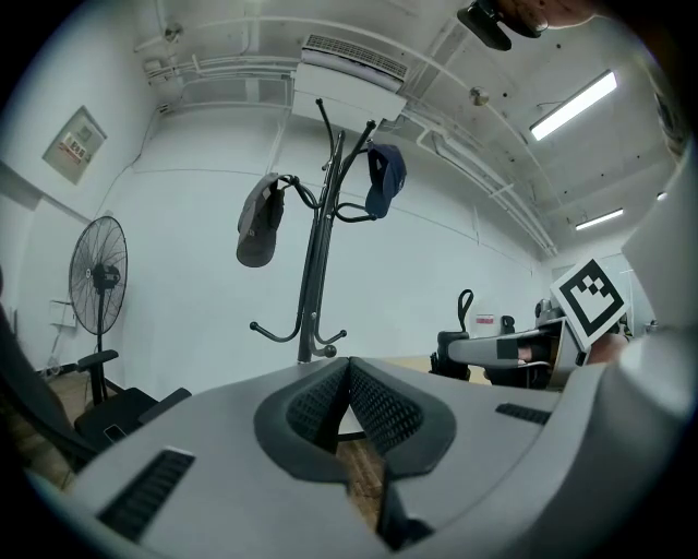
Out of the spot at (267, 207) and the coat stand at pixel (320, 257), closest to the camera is the coat stand at pixel (320, 257).
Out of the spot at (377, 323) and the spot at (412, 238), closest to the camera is the spot at (377, 323).
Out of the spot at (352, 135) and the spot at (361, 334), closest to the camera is the spot at (361, 334).
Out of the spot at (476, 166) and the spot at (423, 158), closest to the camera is the spot at (476, 166).
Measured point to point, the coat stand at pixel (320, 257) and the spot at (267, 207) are 0.26 metres apart.
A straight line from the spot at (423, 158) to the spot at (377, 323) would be 2.34 metres long.
